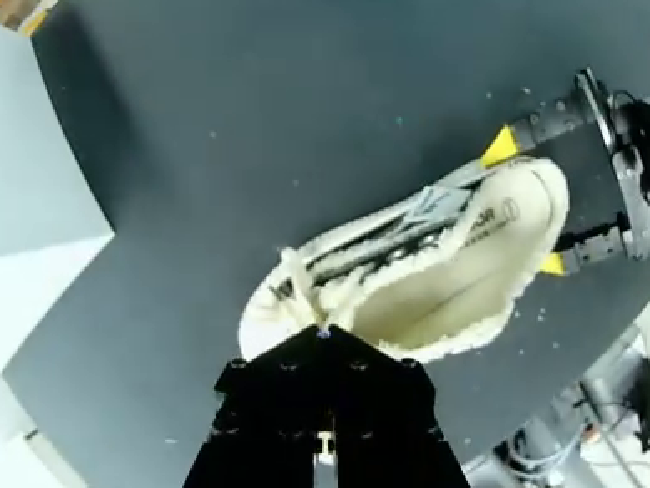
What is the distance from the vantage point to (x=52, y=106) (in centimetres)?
26.5

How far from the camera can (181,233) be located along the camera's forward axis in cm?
27.9

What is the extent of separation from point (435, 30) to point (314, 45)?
0.328ft

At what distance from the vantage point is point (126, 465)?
1.091 ft

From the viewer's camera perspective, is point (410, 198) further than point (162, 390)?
No

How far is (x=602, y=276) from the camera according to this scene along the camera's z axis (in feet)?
0.85

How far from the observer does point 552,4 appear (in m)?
0.22

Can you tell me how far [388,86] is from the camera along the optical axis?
0.819 ft

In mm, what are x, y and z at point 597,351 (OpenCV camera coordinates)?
(275, 119, 270)

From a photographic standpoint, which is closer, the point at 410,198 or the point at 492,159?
the point at 492,159

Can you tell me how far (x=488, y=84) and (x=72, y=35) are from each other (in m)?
0.42

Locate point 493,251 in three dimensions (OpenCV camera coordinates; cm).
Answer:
(12.5, 0.8, 24.3)

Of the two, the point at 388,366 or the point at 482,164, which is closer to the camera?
the point at 388,366

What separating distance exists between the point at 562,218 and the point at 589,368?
0.19 meters

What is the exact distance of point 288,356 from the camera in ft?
0.30

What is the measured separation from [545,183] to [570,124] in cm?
5.3

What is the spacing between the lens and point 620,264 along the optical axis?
0.836 feet

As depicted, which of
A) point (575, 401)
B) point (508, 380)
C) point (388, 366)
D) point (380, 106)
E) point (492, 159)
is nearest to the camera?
point (388, 366)

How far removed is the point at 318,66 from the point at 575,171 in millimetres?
237

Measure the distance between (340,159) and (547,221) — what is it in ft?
0.54

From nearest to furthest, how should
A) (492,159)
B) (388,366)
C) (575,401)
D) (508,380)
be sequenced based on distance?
(388,366)
(492,159)
(508,380)
(575,401)

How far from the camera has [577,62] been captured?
0.753ft

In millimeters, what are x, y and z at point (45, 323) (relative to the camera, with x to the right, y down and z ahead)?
(-319, 103, 307)
